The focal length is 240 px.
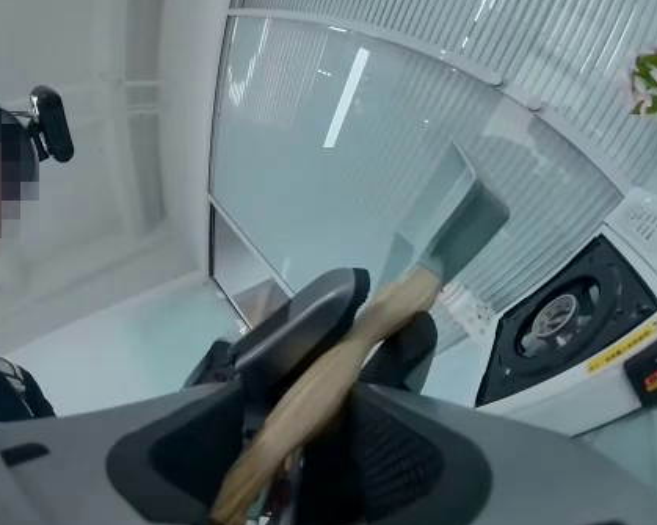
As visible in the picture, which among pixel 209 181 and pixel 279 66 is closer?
pixel 279 66

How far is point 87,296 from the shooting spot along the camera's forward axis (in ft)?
5.013

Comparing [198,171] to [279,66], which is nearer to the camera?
[279,66]

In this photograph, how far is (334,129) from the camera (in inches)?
28.48

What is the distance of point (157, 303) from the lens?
1706mm

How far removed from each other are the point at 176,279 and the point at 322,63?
6.786 ft

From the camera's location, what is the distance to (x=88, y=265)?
5.461ft

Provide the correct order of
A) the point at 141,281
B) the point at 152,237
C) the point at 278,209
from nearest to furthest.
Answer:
the point at 278,209, the point at 141,281, the point at 152,237

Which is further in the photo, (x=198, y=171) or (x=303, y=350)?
(x=198, y=171)

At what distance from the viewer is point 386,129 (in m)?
0.625

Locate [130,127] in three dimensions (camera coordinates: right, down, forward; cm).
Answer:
(-161.2, -116.6, 142.5)

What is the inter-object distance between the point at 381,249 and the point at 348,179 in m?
0.255

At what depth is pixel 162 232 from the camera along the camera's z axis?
2208 mm

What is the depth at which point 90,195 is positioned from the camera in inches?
58.95

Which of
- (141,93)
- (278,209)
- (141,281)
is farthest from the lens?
(141,281)

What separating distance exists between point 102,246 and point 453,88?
2.998 meters

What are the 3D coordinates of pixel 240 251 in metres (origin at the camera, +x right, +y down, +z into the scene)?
(-0.814, -0.105, 2.103)

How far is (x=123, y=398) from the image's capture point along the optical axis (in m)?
1.197

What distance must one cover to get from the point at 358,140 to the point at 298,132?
258mm

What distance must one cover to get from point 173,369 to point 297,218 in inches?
59.36

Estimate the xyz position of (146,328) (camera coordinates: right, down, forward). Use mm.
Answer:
(-1470, 543, 1554)

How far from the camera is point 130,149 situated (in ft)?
4.970

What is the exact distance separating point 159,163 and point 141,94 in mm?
704
